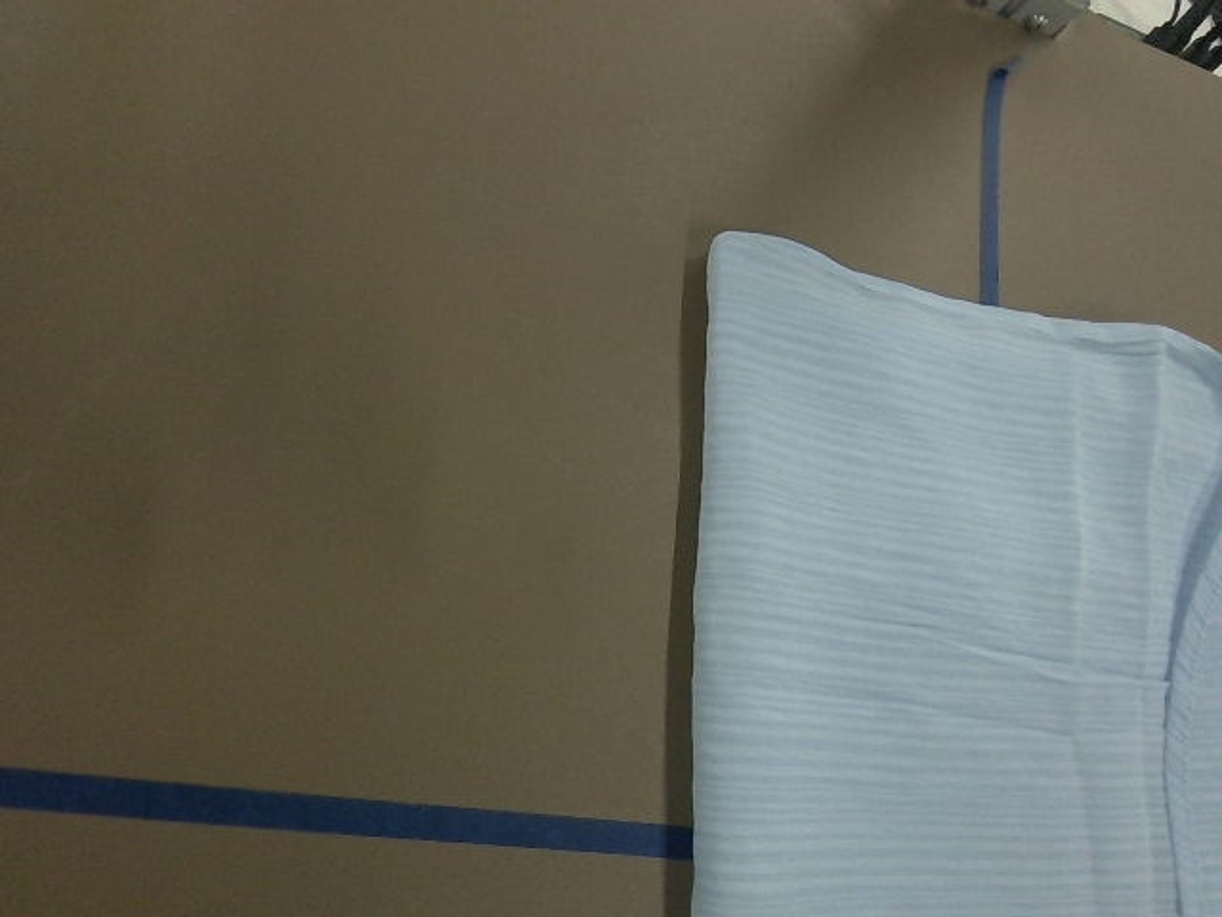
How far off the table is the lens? Approximately 0.28 metres.
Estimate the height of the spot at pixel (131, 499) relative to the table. Approximately 0.00 metres.
